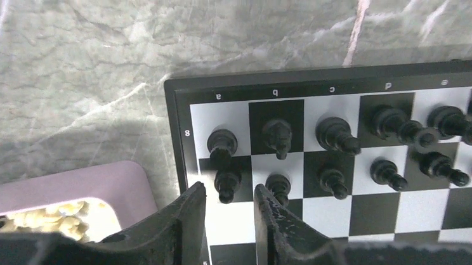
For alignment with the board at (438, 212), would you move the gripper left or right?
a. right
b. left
a.
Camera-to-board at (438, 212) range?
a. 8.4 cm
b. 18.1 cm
b.
